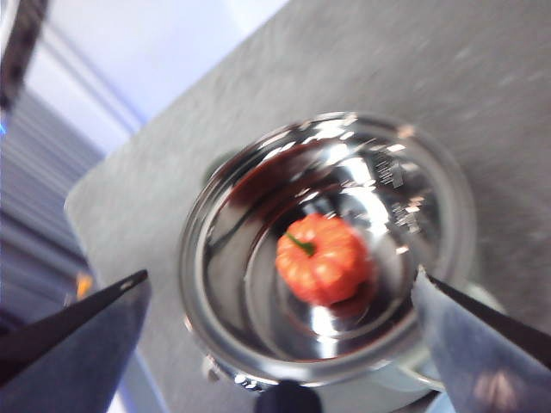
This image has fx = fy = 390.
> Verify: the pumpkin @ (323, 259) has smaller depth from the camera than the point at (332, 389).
No
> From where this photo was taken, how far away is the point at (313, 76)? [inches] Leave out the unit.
24.5
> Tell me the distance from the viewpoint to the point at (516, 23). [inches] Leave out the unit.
20.1
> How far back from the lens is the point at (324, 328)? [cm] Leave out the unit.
34.3
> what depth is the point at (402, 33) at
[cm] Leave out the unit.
59.4
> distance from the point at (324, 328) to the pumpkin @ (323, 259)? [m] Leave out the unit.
0.072
